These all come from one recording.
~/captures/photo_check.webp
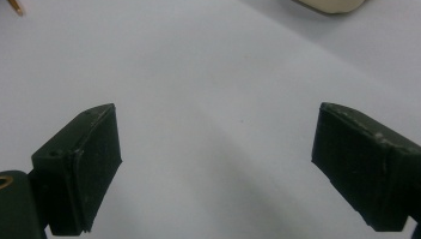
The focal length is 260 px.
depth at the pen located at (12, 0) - 29 centimeters
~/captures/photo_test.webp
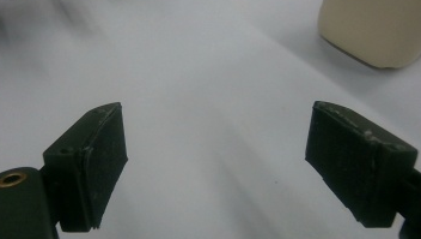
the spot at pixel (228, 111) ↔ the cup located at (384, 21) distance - 12 centimeters
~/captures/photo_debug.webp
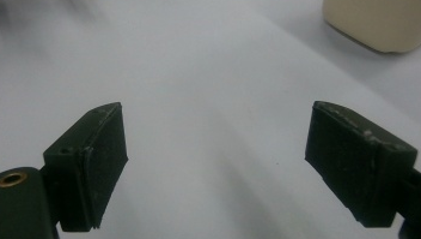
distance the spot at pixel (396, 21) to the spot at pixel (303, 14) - 8 centimeters
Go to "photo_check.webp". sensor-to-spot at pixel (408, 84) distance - 18 centimeters
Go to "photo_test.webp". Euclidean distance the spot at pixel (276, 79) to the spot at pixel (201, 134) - 8 centimeters
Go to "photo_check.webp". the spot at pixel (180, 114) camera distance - 19 centimeters
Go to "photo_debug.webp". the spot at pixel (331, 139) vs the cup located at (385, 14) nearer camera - The spot at pixel (331, 139)
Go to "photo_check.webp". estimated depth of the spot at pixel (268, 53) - 21 centimeters
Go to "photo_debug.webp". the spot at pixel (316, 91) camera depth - 20 centimeters
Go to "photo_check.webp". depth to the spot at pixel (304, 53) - 21 centimeters
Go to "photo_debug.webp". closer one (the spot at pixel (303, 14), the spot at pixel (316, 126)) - The spot at pixel (316, 126)
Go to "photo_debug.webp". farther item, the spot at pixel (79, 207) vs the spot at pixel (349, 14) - The spot at pixel (349, 14)
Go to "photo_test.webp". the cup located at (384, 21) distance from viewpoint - 18 centimeters
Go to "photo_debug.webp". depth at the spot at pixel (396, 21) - 19 centimeters
